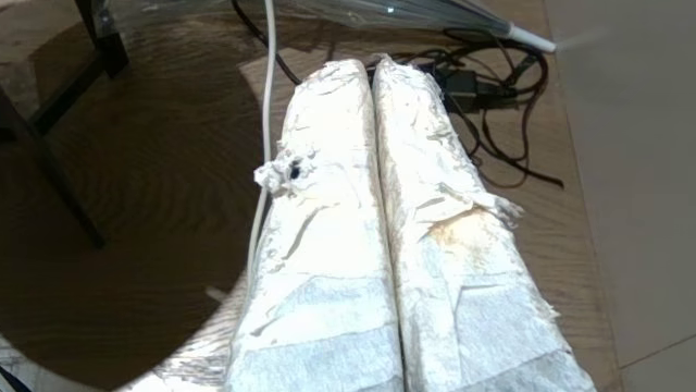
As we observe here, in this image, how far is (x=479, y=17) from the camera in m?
0.830

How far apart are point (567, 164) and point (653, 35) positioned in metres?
0.227

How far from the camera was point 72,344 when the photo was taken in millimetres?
700

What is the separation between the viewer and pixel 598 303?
728 mm

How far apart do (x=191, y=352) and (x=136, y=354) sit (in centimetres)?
5.5

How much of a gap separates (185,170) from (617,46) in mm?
470

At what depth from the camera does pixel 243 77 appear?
2.796ft

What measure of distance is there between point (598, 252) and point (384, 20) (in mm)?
360

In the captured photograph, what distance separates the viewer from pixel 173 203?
30.31 inches

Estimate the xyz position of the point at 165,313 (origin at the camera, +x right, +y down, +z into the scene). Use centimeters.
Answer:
(-18.9, 11.9, 71.8)

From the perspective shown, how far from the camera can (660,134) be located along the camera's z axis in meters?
0.574

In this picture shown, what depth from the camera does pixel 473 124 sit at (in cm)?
80.4

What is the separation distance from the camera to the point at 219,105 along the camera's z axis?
83.2 centimetres

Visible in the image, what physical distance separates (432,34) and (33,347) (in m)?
0.565

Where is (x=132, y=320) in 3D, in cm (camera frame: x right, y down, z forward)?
(-22.2, 12.7, 71.3)

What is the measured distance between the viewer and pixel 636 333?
0.647 m

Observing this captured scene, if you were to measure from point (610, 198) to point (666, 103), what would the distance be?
0.495 ft

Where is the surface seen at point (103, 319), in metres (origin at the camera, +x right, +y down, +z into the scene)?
(-0.251, 0.126, 0.712)
